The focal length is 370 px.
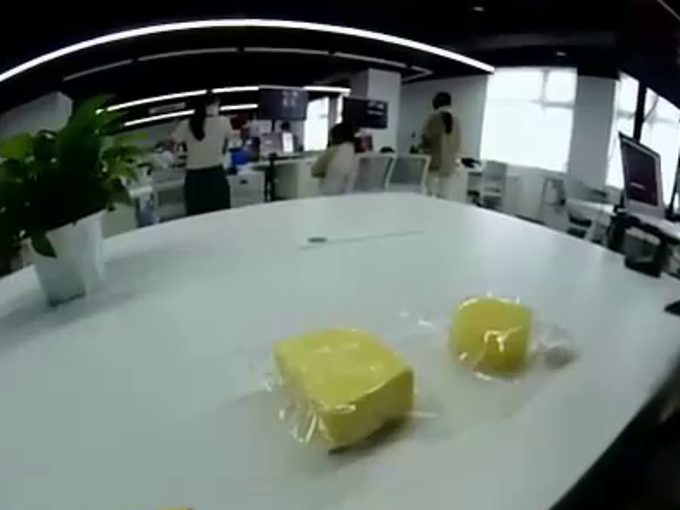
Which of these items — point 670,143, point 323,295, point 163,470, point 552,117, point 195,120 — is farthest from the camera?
point 552,117

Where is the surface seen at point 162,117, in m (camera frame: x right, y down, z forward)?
(-3.201, -2.629, 5.729)

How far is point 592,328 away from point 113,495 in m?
0.511

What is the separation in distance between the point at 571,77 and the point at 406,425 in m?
5.695

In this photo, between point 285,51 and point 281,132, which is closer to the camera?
point 281,132

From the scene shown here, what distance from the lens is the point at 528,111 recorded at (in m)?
4.750

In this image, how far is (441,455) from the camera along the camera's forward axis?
0.670 feet

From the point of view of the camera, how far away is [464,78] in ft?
18.413

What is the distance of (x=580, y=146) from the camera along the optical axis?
414.1 centimetres

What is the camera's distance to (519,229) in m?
0.894

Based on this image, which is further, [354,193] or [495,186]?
[495,186]

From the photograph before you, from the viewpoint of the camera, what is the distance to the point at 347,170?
2665mm

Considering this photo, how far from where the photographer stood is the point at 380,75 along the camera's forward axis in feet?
20.076

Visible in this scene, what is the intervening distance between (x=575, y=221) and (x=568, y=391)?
2365 mm

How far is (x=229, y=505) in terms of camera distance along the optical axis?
0.561ft

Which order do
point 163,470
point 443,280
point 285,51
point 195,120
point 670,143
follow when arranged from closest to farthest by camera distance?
point 163,470 < point 443,280 < point 195,120 < point 670,143 < point 285,51

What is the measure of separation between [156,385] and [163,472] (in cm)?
10.7

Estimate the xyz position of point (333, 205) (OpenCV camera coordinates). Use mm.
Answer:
(-21, -153, 1130)

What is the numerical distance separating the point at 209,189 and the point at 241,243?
2252 mm

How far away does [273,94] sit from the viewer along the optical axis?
3.274 m

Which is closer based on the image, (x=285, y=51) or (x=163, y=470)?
(x=163, y=470)

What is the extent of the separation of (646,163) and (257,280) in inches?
45.93

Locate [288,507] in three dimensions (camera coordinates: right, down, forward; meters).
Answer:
(-0.035, 0.139, 0.171)
